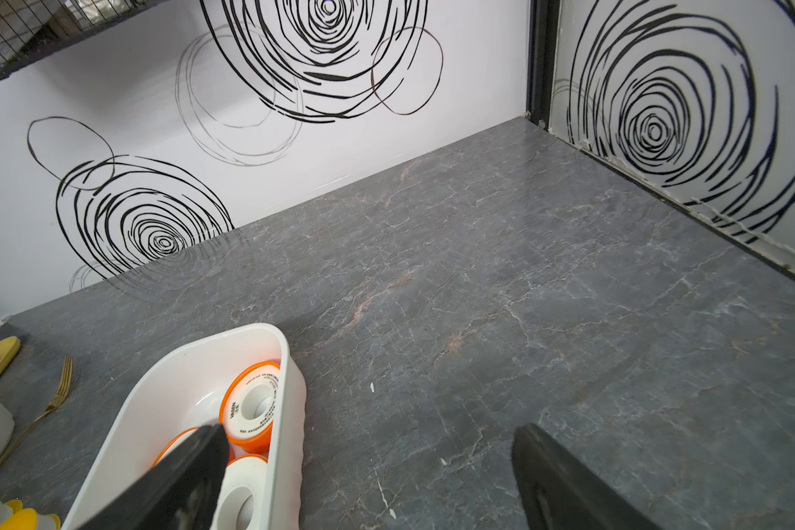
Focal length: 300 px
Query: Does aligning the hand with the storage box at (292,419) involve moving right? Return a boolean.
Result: False
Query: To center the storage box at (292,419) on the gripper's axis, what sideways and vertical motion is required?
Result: To center the storage box at (292,419) on the tool axis, the gripper moves 6.1 centimeters left and 11.6 centimeters down.
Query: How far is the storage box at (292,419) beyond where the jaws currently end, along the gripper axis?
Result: The gripper's remaining advance to be level with the storage box at (292,419) is 9.8 centimeters.
